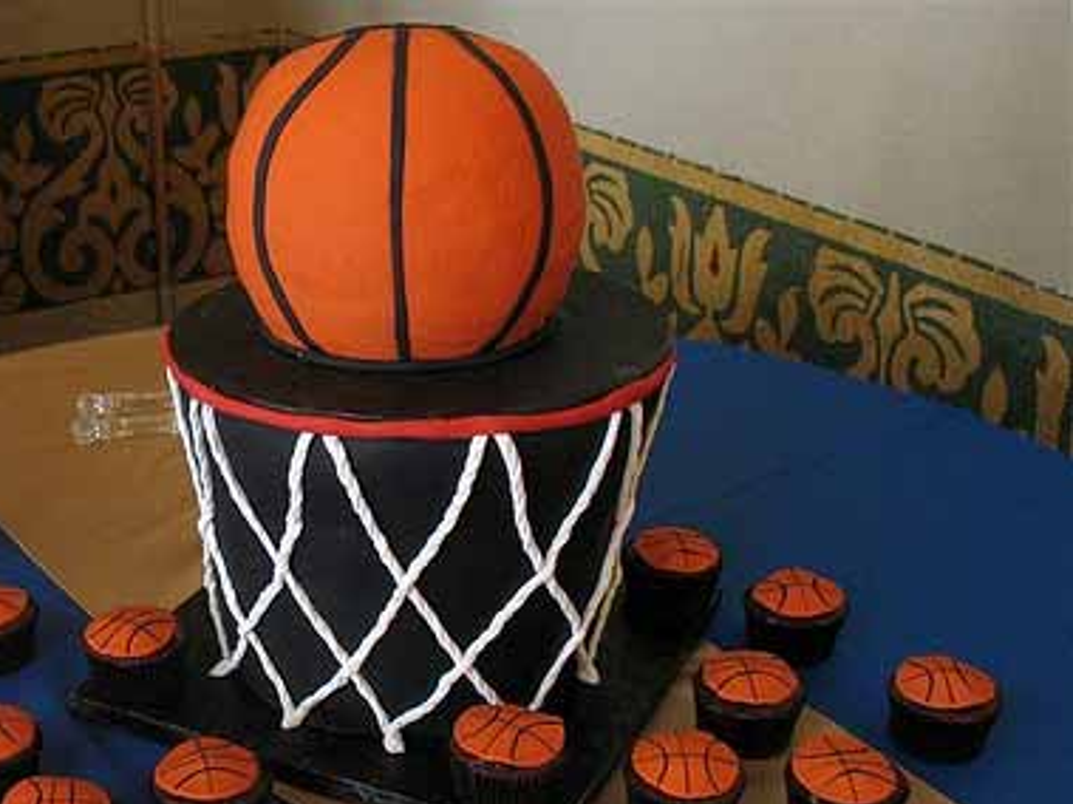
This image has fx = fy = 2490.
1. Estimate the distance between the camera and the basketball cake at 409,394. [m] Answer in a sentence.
The basketball cake at 409,394 sits 1.29 meters from the camera.
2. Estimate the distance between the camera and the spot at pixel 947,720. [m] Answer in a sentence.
The spot at pixel 947,720 sits 1.34 meters from the camera.
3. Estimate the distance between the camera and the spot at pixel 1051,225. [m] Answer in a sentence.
The spot at pixel 1051,225 sits 1.76 meters from the camera.
